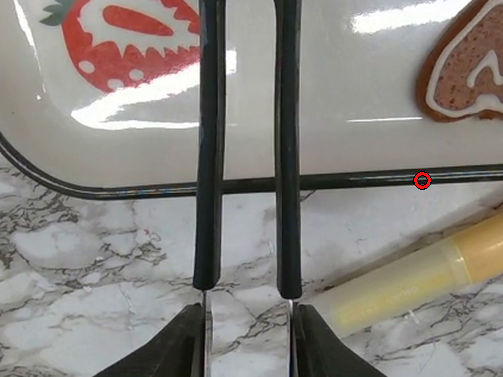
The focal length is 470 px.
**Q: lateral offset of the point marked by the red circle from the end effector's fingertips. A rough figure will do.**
right: 0.07 meters

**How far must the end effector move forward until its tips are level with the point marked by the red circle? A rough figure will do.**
0.06 meters

